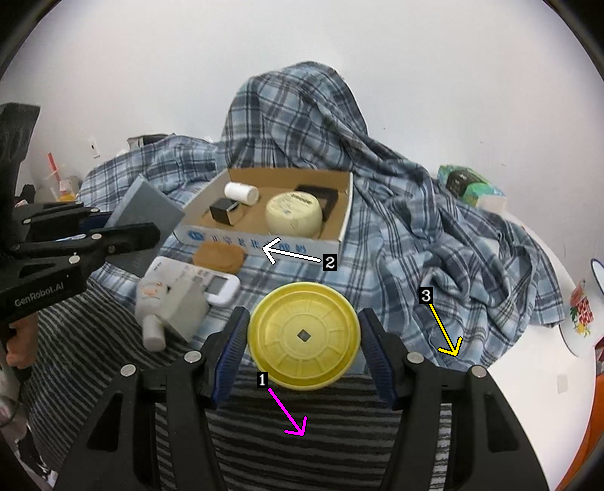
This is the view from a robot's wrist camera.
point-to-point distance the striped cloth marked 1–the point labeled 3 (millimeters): 157
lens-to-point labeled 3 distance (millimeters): 167
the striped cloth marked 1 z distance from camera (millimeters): 111
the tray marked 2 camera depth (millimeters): 274
